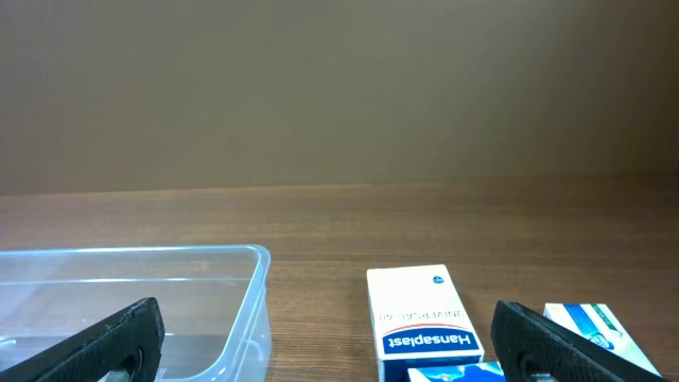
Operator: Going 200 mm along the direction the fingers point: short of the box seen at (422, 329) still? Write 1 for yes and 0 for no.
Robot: 0
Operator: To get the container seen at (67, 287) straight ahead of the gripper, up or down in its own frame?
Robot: Move the gripper down.
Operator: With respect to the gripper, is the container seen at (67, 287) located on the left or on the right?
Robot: Left for the container seen at (67, 287).
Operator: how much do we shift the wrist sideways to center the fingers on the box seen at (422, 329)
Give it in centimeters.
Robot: 7.0 cm right.
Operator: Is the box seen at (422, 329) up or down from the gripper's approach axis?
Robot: Move the gripper down.
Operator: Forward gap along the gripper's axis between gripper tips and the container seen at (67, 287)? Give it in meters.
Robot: Approx. 0.178 m.
